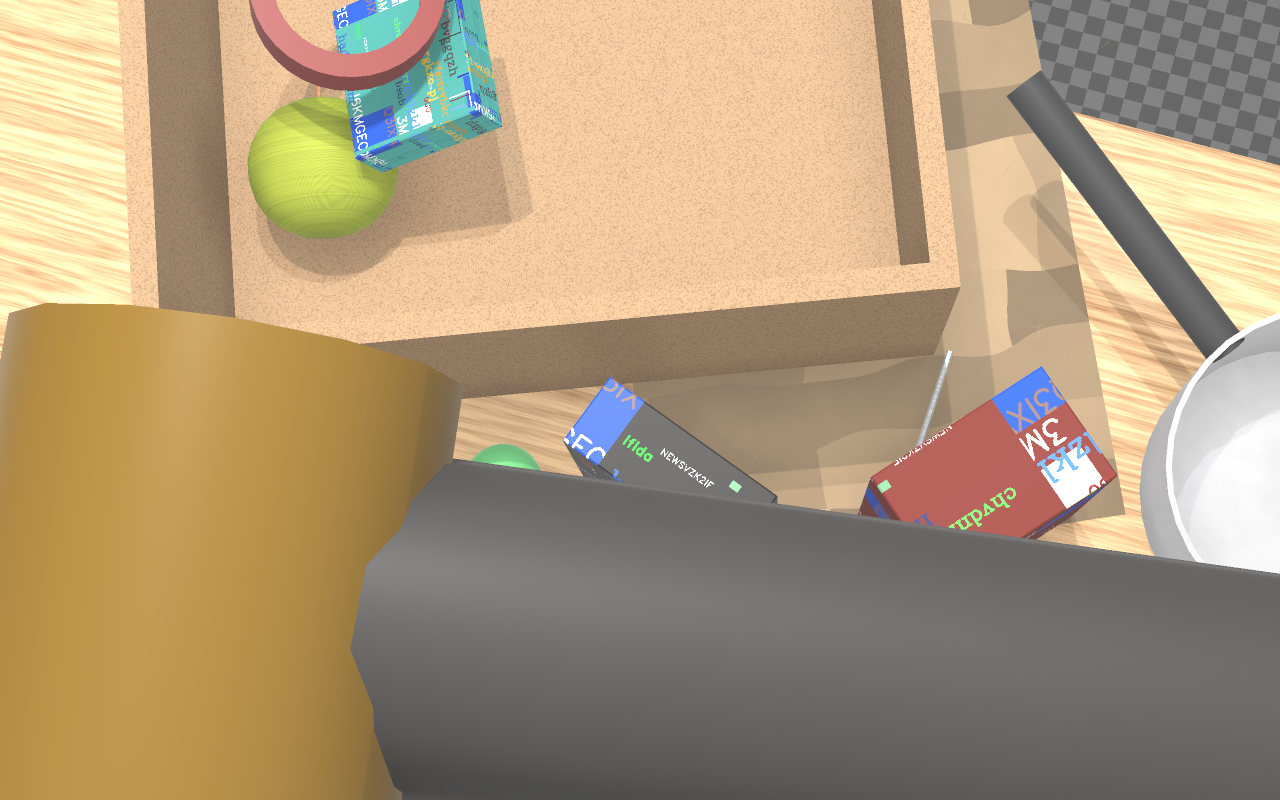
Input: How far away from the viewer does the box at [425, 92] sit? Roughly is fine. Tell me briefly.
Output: Approximately 4 feet.
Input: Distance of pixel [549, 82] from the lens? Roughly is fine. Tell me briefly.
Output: Around 4 feet.
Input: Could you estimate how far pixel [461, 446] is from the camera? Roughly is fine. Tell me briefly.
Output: 4 feet, roughly.
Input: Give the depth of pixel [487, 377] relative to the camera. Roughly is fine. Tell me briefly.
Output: Roughly 4 feet from the viewpoint.
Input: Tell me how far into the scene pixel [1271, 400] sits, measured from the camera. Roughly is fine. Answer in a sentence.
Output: The camera is 4 feet from pixel [1271, 400].
